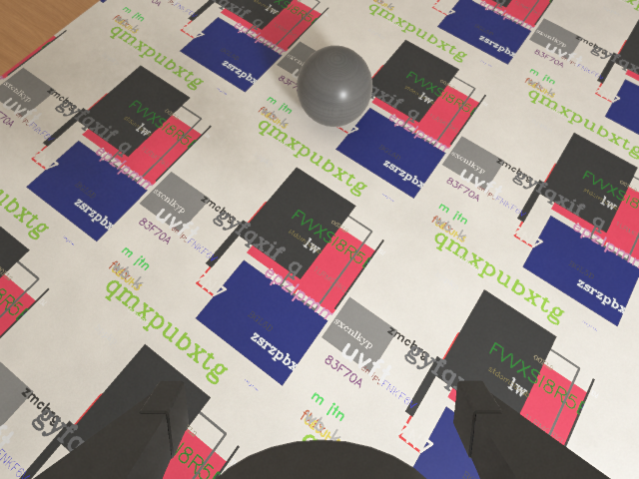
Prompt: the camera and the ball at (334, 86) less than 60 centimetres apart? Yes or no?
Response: yes

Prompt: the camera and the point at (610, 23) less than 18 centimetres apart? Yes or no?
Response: no

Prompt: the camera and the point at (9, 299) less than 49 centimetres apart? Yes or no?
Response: yes

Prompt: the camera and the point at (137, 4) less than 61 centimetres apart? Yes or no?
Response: yes

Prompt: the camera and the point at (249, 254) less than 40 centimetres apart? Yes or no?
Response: yes

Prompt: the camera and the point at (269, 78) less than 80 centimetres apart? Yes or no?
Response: yes

